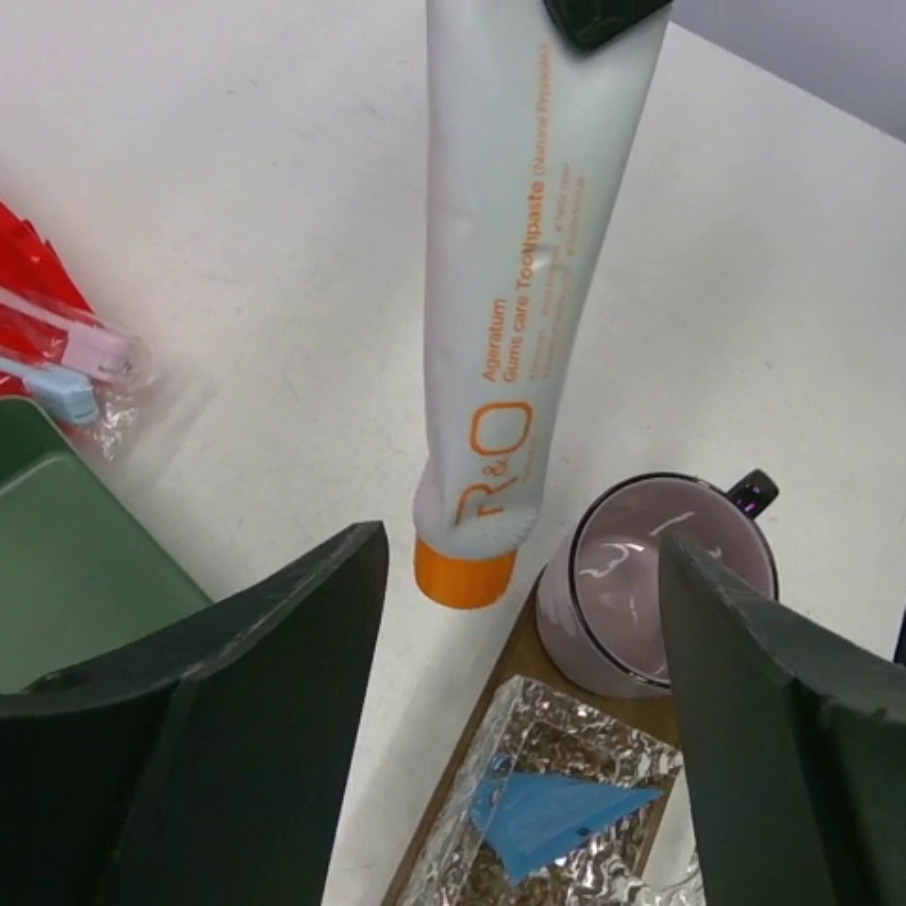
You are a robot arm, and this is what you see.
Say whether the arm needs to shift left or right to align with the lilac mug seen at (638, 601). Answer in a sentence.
With the gripper as reference, the lilac mug seen at (638, 601) sits to the right.

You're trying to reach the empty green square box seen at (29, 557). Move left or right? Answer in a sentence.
The lateral correction needed for the empty green square box seen at (29, 557) is to the left.

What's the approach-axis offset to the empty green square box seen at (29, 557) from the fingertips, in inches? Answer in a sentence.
The forward offset of the empty green square box seen at (29, 557) from the gripper's fingertips along the approach axis is 4.1 inches.

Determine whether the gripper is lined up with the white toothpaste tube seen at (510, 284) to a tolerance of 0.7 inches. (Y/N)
N.

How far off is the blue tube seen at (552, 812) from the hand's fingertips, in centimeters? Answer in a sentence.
The Euclidean distance from the gripper fingertips to the blue tube seen at (552, 812) is 11.5 centimeters.

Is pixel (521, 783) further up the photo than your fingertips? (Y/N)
N.

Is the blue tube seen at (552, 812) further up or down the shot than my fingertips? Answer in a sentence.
The blue tube seen at (552, 812) is further down in the shot.

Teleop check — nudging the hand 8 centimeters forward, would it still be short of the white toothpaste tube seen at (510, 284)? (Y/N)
N.

